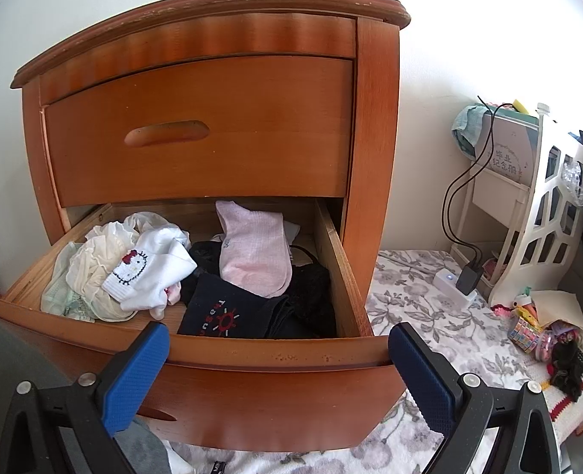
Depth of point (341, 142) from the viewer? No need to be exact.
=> 25 cm.
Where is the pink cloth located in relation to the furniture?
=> The pink cloth is inside the open drawer of the wooden furniture.
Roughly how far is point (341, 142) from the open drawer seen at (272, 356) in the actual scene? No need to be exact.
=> 22 cm.
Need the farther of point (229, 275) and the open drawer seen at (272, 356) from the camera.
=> Point (229, 275).
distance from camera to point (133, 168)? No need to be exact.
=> 25 cm.
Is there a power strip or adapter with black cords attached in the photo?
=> Yes, there is.
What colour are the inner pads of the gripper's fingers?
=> Blue.
